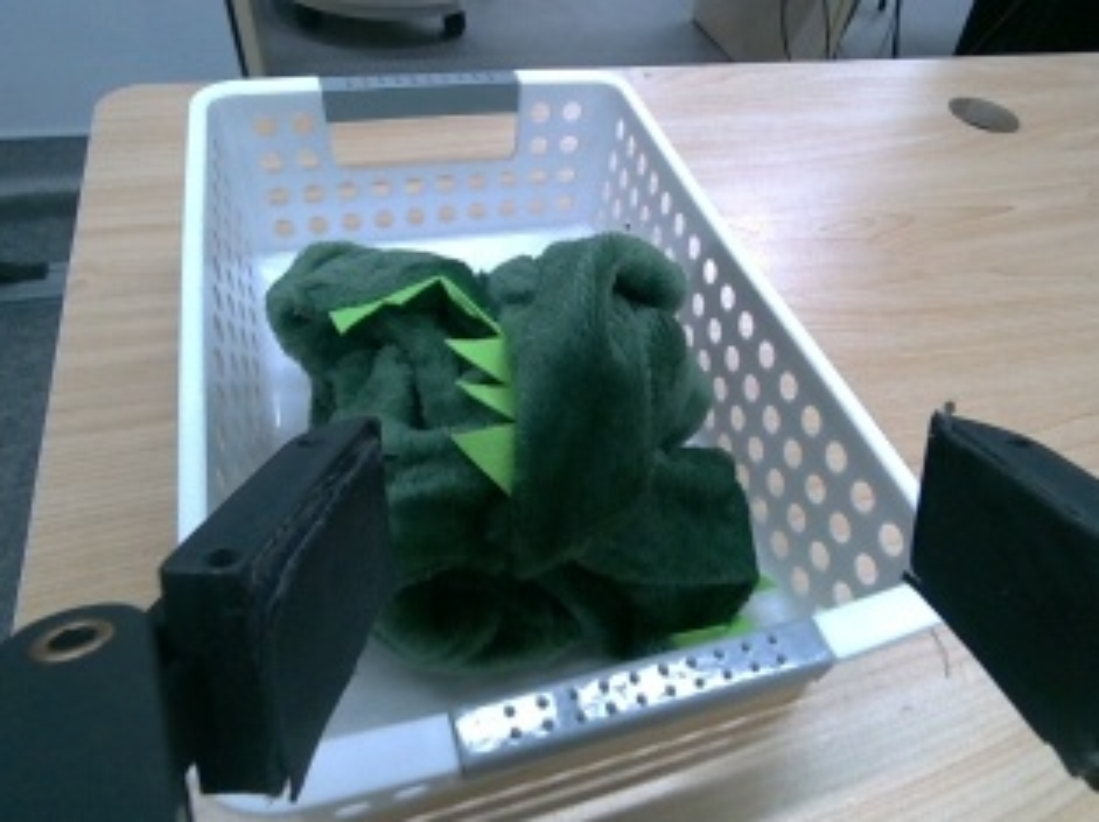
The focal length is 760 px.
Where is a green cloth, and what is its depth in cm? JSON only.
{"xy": [617, 494], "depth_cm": 16.8}
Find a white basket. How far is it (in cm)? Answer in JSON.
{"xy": [586, 176], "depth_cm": 34.9}
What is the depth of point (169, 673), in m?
0.064
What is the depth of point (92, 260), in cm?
32.1
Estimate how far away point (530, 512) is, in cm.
16.1
